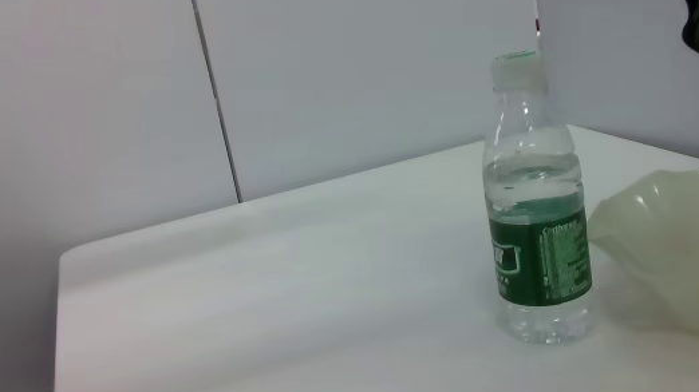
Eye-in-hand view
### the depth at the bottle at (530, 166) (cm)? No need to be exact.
Around 47 centimetres.

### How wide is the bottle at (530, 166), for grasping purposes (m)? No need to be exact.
Something like 0.06 metres.

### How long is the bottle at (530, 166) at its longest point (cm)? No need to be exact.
It comes to about 18 centimetres.

